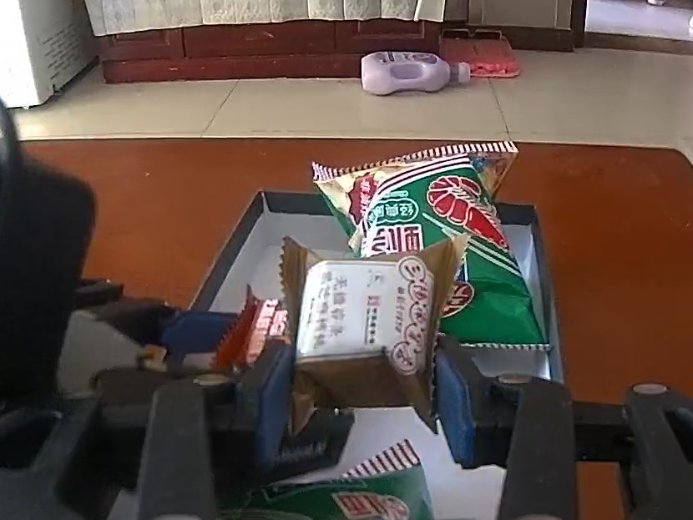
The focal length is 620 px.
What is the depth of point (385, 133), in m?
1.627
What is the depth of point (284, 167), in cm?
49.4
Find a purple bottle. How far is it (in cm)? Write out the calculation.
Location: (386, 71)
Endpoints: (361, 73), (470, 73)
Size in pixels = 470 − 361 = 109 px
Real size ≈ 33.8 cm
Distance from the camera = focal length × real size / size in pixels = 620 × 33.8 / 109 = 192.3 cm
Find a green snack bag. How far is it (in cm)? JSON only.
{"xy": [410, 203], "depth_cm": 29.5}
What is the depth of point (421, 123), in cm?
167.4
